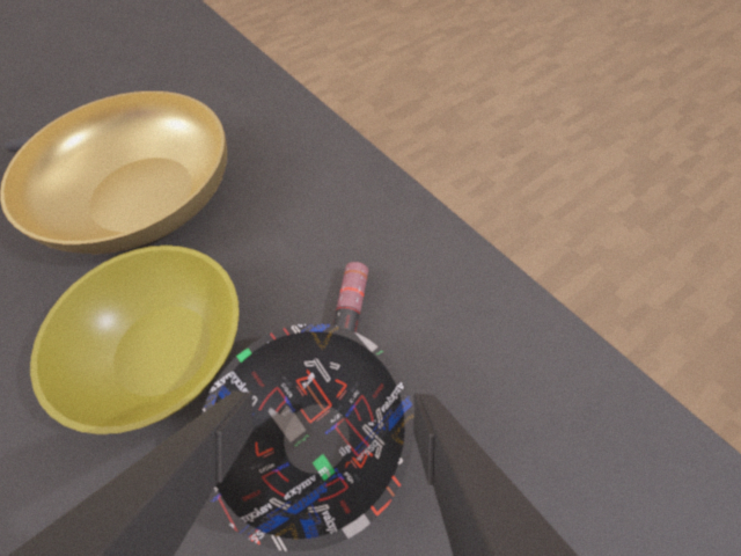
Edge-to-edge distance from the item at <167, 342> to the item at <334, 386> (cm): 0.8 cm
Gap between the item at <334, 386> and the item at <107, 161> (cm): 10.6 cm
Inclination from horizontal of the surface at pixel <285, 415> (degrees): 45°
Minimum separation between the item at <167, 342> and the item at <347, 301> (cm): 5.2 cm
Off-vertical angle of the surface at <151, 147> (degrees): 67°
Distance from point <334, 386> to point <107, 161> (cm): 26.4 cm
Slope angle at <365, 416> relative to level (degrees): 48°
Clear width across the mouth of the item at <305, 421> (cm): 8.8 cm
